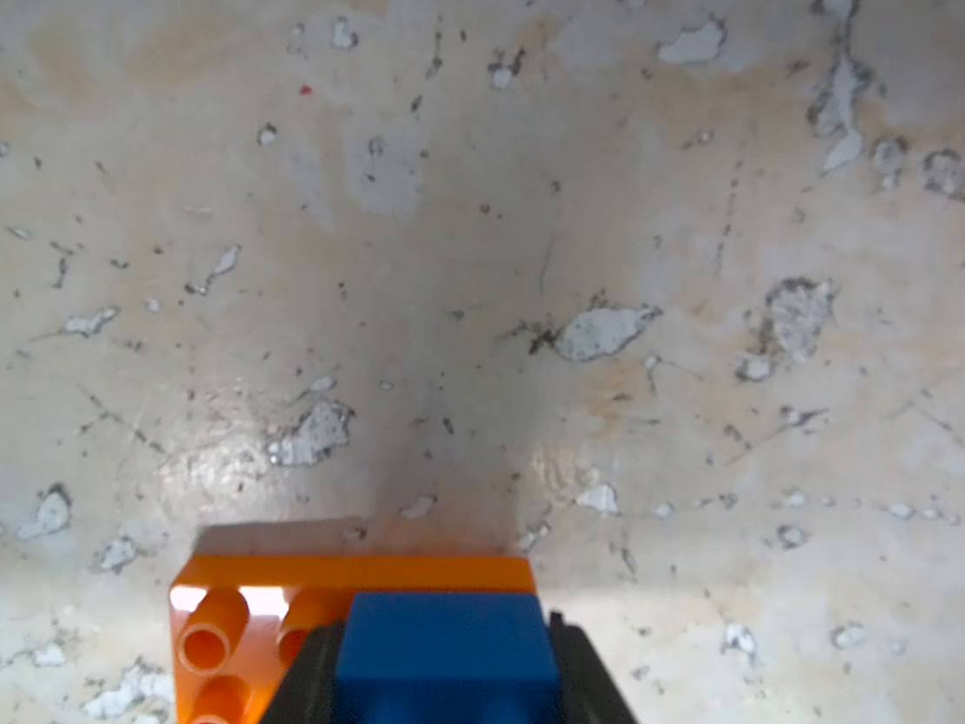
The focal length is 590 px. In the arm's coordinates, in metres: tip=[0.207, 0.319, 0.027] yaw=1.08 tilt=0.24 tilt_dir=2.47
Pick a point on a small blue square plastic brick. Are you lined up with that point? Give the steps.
Small blue square plastic brick: pixel (446, 674)
Going straight down, the gripper lands at: (426, 662)
Error right in the image: about 0.001 m
Error up in the image: about 0.012 m, after correcting for the viewing angle (in raw pixels, the point is below the landing spot)
Image right, in the arm's axes = (cos(yaw), sin(yaw)) = (cos(1.08), sin(1.08)) = (0.471, 0.882)
Image up, in the arm's axes = (-sin(yaw), cos(yaw)) = (-0.882, 0.471)
Move = error right * image right + error up * image up = 0.001 * (0.471, 0.882) + 0.012 * (-0.882, 0.471) = (-0.010, 0.007) m
Target = tip + move = (0.207, 0.319) + (-0.010, 0.007) = (0.197, 0.326) m
Distance to move = sqrt((-0.010)^2 + 0.007^2) = 0.012 m
Lined up (within 0.02 m)? 0.012 < 0.02, so yes
